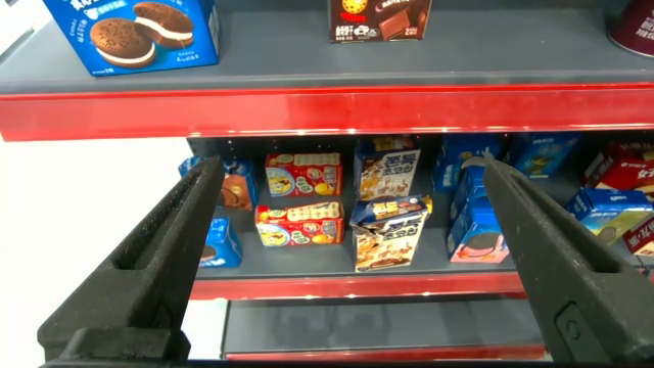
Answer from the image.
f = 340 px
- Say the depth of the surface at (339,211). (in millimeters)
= 605
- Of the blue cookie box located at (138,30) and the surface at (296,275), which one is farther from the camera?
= surface at (296,275)
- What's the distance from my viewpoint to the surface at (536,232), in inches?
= 3.7
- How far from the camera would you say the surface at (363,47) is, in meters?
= 0.319
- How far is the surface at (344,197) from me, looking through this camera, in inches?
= 27.8
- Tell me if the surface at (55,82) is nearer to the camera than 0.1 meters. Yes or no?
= No
